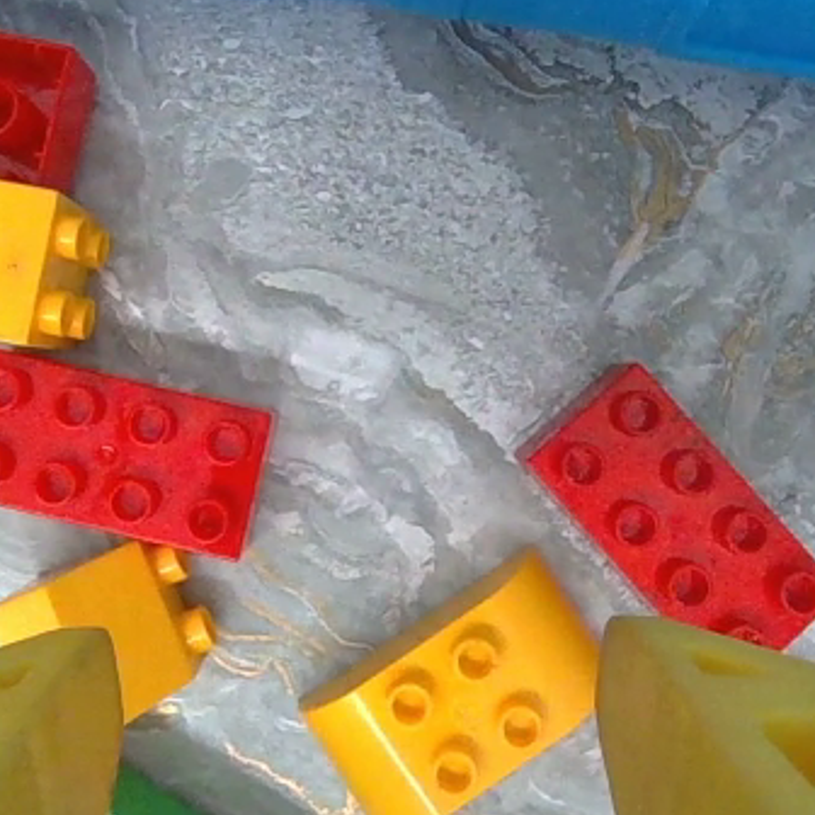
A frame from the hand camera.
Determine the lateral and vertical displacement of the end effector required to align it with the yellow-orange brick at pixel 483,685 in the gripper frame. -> right: 0.026 m, down: 0.079 m
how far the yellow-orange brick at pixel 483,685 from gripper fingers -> 0.110 m
